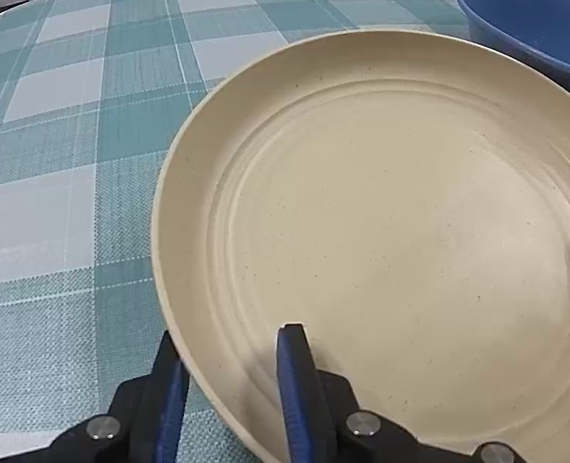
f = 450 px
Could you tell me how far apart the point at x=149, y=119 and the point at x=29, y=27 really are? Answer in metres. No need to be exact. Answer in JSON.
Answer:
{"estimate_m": 0.28}
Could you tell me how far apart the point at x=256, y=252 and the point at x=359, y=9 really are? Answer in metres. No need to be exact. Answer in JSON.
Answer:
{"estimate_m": 0.35}
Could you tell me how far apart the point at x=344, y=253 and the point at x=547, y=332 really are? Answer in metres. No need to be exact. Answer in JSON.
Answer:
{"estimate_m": 0.08}
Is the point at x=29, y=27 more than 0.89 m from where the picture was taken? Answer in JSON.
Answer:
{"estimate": false}
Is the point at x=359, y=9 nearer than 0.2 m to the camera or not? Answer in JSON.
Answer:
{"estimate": false}
